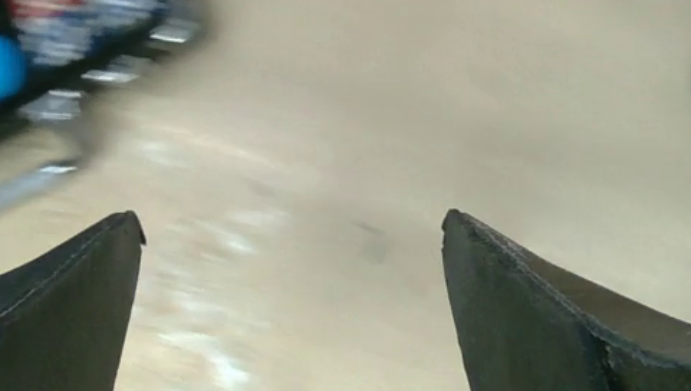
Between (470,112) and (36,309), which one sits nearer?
(36,309)

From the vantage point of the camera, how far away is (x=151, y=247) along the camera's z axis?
359 millimetres

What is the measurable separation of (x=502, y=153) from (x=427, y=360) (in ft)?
0.37

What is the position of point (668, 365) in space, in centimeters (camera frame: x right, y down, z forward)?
(3.2, 1.7, 6.7)

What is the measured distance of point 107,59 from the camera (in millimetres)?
324

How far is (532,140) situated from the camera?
31.9 cm

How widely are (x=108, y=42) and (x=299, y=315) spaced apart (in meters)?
0.18

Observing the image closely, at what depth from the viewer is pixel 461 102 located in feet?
1.07

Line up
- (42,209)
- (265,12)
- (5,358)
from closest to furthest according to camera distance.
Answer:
1. (5,358)
2. (265,12)
3. (42,209)

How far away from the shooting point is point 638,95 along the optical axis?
0.31 meters

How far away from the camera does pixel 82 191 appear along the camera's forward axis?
368 millimetres

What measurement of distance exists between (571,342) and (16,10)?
0.35 metres

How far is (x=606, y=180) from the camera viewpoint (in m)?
0.31

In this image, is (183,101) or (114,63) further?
(183,101)

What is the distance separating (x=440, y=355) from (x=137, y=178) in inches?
7.73

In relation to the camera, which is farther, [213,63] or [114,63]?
[213,63]

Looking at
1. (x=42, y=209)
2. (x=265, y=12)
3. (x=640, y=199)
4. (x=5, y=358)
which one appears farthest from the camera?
(x=42, y=209)

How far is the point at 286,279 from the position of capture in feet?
1.12

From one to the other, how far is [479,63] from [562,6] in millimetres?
49

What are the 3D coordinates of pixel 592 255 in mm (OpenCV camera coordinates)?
(118, 28, 313)

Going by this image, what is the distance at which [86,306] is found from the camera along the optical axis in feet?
0.36

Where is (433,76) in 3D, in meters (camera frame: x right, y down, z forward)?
(0.045, -0.062, 0.329)

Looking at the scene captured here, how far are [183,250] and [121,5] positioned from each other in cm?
14.0
